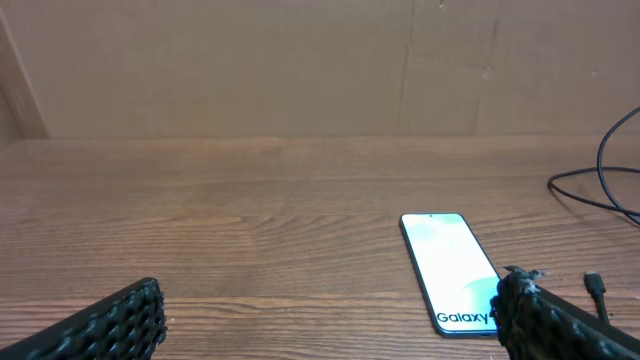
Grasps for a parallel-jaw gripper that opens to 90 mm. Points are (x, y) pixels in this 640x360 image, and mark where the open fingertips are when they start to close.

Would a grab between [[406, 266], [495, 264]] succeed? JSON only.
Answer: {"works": true}

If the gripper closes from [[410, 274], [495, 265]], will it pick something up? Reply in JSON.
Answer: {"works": true}

